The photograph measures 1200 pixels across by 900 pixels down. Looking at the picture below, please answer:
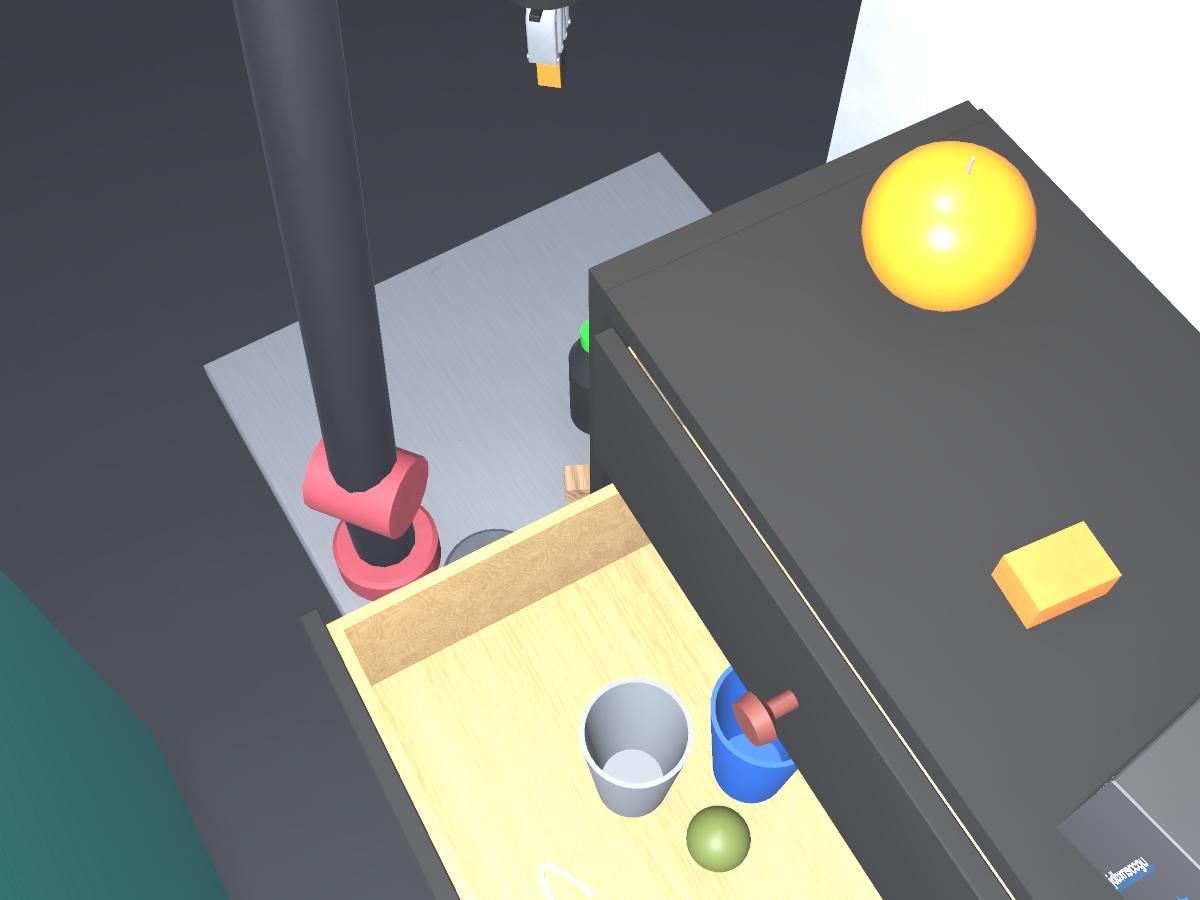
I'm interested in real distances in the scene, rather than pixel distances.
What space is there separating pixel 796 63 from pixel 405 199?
76.0cm

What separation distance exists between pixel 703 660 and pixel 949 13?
716mm

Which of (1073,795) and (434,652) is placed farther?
(434,652)

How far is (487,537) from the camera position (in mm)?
1076

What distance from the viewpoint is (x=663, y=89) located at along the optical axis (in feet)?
7.646

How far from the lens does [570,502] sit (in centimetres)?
113.0

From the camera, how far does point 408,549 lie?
3.482 ft

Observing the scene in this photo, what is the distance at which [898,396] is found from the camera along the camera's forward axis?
2.112 ft

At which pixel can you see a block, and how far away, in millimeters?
(576, 482), 1115 millimeters

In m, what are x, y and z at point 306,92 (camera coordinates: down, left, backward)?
(-0.184, 0.151, -0.670)

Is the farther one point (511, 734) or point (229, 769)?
point (229, 769)

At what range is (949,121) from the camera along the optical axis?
0.736 metres

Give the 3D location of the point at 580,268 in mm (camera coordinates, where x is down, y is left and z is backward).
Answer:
(-176, 19, -1262)

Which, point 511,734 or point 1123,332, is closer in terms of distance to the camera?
point 1123,332

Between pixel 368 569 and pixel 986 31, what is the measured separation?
0.748m

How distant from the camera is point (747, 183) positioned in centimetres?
221.9

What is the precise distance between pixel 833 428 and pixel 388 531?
435mm

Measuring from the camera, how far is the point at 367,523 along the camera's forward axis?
969 millimetres
